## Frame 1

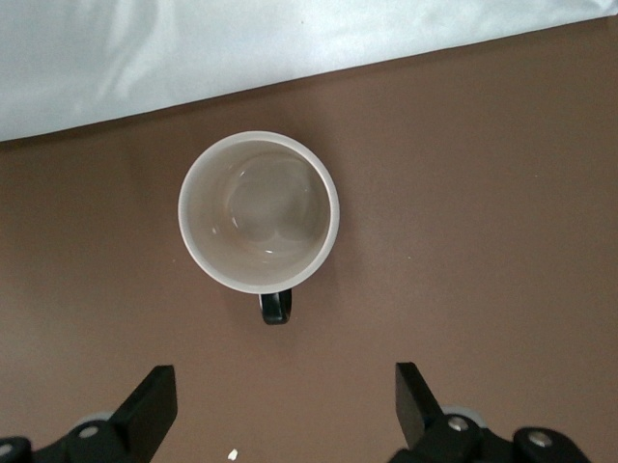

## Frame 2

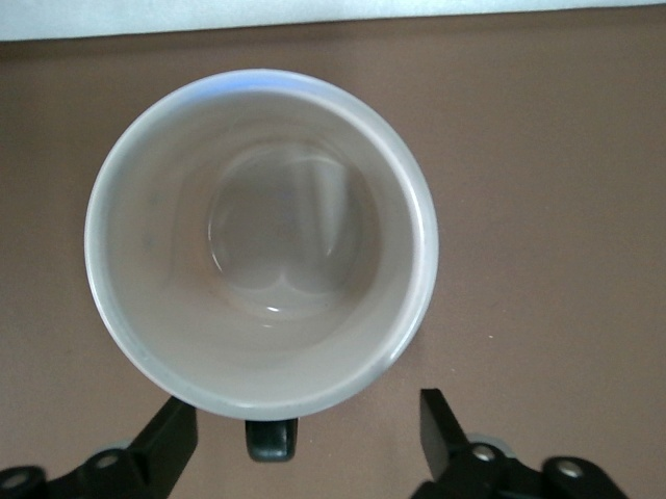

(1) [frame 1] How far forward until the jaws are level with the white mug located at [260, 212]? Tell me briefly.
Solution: 14.7 cm from the fingertips.
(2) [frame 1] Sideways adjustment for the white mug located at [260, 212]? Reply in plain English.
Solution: Roughly 2.9 cm to the left for the white mug located at [260, 212].
